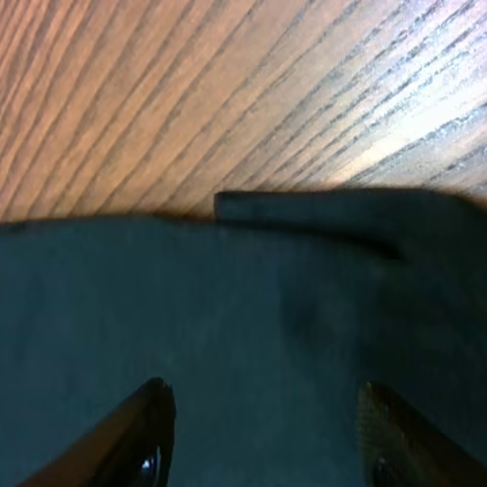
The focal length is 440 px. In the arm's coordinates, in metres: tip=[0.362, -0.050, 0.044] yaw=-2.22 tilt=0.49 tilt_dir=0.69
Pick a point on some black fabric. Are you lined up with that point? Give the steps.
Black fabric: pixel (287, 302)
Where the gripper would land: (337, 310)
Gap right in the picture ~ -0.017 m
Gap up in the picture ~ -0.001 m
Picture right, in the arm's axes = (cos(yaw), sin(yaw)) = (cos(-2.22), sin(-2.22)) = (-0.605, -0.797)
Picture up, in the arm's axes = (-sin(yaw), cos(yaw)) = (0.797, -0.605)
Move = gap right * picture right + gap up * picture up = -0.017 * (-0.605, -0.797) + (-0.001) * (0.797, -0.605) = (0.009, 0.014) m
Goal = tip + move = (0.362, -0.050) + (0.009, 0.014) = (0.371, -0.036) m
Distance to move = sqrt(0.009**2 + 0.014**2) = 0.017 m
Lined up (within 0.02 m)? 0.017 < 0.02, so yes
